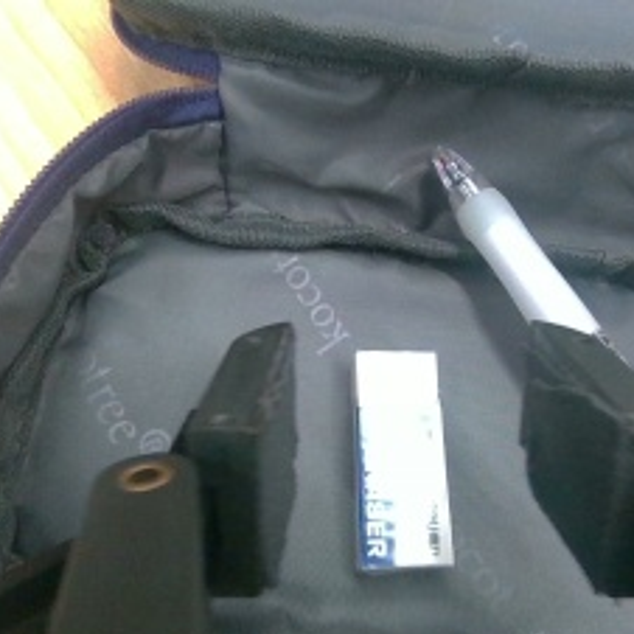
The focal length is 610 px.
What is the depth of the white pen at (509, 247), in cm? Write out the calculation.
True size ~ 1.0 cm
Edges: (490, 262), (528, 234)
Size in pixels = sqrt((528 - 490)**2 + (262 - 234)**2) = 47 px
Distance = focal length * true size / size in pixels = 610 * 1.0 / 47 = 13.0 cm
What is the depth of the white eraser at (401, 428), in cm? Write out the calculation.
True size ~ 4.2 cm
Edges: (399, 350), (405, 566)
Size in pixels = sqrt((405 - 399)**2 + (566 - 350)**2) = 216 px
Distance = focal length * true size / size in pixels = 610 * 4.2 / 216 = 11.9 cm
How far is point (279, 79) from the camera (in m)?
0.131
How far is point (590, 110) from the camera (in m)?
0.131
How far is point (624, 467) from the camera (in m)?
0.070
